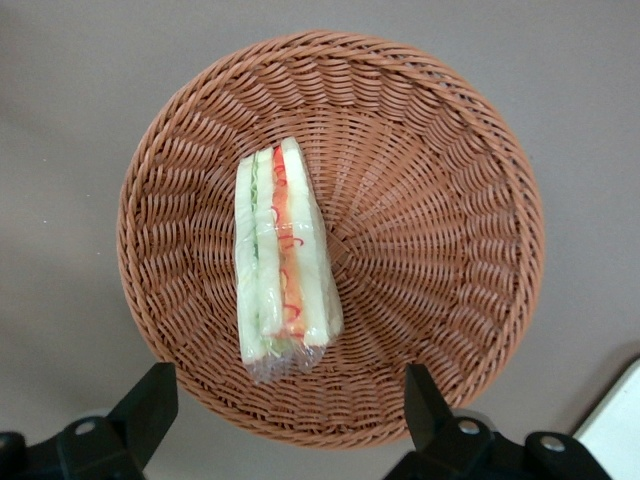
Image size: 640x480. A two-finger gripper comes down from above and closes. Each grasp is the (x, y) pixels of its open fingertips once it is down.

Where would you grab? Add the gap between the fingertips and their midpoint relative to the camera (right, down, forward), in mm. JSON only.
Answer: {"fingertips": [[228, 292], [336, 264]], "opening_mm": 67, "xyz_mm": [-24, 20, 226]}

